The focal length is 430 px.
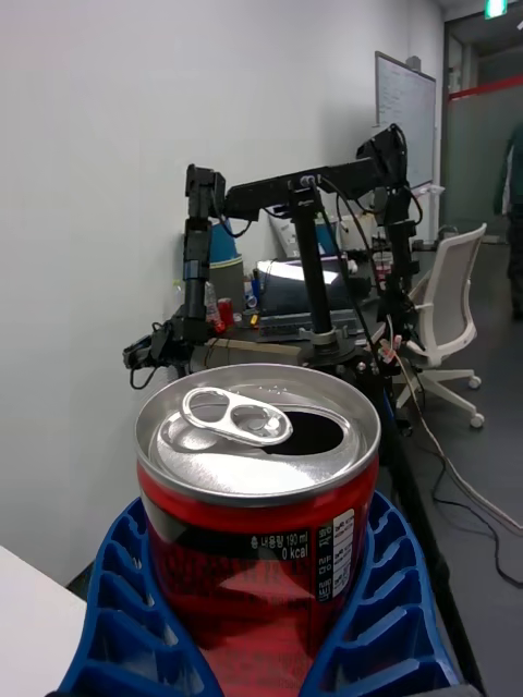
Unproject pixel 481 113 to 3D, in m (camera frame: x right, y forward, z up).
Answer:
(3.035, 5.730, 3.232)

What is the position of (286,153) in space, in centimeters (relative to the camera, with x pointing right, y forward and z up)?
(16.3, 239.5, 111.9)

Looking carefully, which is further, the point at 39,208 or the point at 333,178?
the point at 39,208

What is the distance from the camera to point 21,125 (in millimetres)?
1193

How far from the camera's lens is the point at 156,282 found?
5.508ft

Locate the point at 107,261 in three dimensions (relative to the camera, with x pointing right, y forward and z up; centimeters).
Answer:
(-51.9, 148.3, 31.3)

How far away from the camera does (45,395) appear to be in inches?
52.52

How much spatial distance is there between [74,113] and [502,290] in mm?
3865

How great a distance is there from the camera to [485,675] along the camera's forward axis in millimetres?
1121

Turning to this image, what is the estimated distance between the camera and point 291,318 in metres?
1.638

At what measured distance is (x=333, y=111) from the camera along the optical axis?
9.374ft

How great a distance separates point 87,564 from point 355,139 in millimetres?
3225

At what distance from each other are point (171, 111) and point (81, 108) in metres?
0.424

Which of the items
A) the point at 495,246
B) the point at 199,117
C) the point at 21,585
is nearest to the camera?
the point at 21,585

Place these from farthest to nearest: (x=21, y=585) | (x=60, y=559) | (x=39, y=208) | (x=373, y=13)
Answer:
(x=373, y=13) → (x=60, y=559) → (x=39, y=208) → (x=21, y=585)

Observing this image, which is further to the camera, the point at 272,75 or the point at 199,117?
the point at 272,75

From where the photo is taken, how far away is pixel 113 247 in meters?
1.499

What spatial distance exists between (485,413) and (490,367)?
55.7 centimetres

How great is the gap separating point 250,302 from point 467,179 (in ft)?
18.485

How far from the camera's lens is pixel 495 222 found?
5.948 metres

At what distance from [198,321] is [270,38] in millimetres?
2197

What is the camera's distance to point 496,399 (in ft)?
7.535

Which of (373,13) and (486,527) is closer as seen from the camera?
(486,527)
